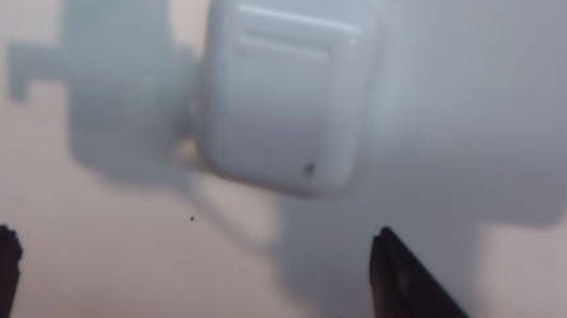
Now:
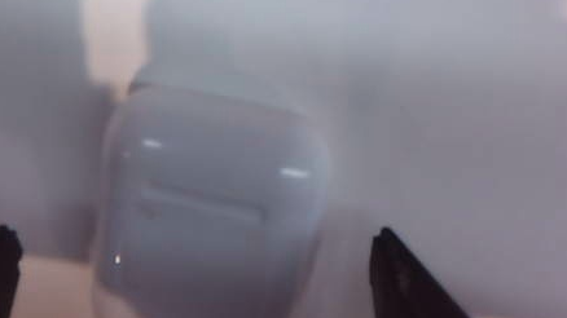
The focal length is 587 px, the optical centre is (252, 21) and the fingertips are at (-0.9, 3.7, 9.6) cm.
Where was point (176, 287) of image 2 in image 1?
[264, 115]
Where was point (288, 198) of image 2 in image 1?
[347, 43]
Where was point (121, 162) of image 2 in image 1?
[222, 20]
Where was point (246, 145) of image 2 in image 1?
[315, 6]
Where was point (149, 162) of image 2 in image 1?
[244, 16]
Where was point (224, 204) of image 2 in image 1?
[300, 47]
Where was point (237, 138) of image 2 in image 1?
[309, 2]
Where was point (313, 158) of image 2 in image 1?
[366, 22]
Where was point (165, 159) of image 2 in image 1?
[255, 14]
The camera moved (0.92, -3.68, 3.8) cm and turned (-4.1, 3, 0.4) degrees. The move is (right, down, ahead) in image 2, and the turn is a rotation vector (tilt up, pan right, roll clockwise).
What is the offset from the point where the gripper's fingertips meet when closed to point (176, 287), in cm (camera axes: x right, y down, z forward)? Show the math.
Match in image 1: (264, 115)
Lens distortion: small
Without the rotation = (264, 115) rotated by (4.1, -3, -0.4) degrees = (234, 72)
Parallax in y = 72 - 287 = -215 px
Pixels from centre = 72 - 21 = 51 px
Depth = (focal length · move down - pixels from centre · move ahead) / parallax = (587 · (-3.68) - 51 · 3.8) / (-215) = (-2160.16 - 193.8) / (-215) = -2353.96 / (-215) = 10.9 cm
Right of the camera = (x - centre x) · depth / focal length = (176 - 252) · 10.9 / 587 = -1.4 cm
Down from the camera = (y - centre y) · depth / focal length = (287 - 21) · 10.9 / 587 = 4.9 cm
Offset = (right, down, depth) - fingertips = (-1.4, 4.9, 10.9) - (-0.9, 3.7, 9.6) = (-0.5, 1.2, 1.3) cm
Between the fingers? maybe
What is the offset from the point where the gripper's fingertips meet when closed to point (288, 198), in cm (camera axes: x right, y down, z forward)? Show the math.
Match in image 1: (347, 43)
Lens distortion: small
Without the rotation = (347, 43) rotated by (4.1, -3, -0.4) degrees = (316, 0)
Parallax in y = 0 - 198 = -198 px
Pixels from centre = 0 - 21 = -21 px
Depth = (focal length · move down - pixels from centre · move ahead) / parallax = (587 · (-3.68) - (-21) · 3.8) / (-198) = (-2160.16 - (-79.8)) / (-198) = -2080.36 / (-198) = 10.5 cm
Right of the camera = (x - centre x) · depth / focal length = (288 - 252) · 10.5 / 587 = 0.6 cm
Down from the camera = (y - centre y) · depth / focal length = (198 - 21) · 10.5 / 587 = 3.2 cm
Offset = (right, down, depth) - fingertips = (0.6, 3.2, 10.5) - (-0.9, 3.7, 9.6) = (1.5, -0.5, 0.9) cm
Between the fingers? maybe
